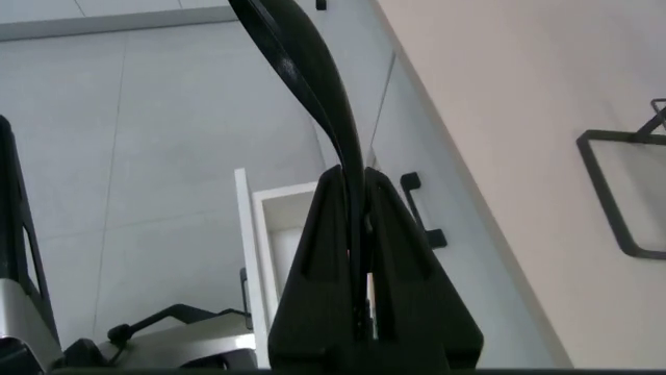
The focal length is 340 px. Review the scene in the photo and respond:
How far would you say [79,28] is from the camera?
4.997 feet

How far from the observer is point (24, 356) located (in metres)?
0.247

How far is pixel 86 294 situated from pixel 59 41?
1.236m

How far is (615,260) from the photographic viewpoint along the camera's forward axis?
24.8 centimetres

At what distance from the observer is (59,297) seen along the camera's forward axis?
98.8cm

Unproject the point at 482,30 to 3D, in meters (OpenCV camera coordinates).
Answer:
(0.174, -0.178, 0.383)

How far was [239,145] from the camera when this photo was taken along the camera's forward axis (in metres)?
1.242

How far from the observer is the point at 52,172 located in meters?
1.212

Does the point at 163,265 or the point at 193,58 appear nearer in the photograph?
the point at 163,265

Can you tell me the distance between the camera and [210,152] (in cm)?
123.5

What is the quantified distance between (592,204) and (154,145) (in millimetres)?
1323

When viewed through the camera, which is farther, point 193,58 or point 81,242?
point 193,58

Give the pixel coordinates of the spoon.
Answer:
[300, 73]

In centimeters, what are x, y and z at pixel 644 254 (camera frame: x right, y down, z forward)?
(23.2, 4.9, 24.7)

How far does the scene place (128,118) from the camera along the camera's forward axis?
1.322 metres

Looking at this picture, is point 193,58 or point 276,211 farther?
point 193,58

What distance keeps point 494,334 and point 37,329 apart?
0.399 m

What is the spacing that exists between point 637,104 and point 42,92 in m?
1.859
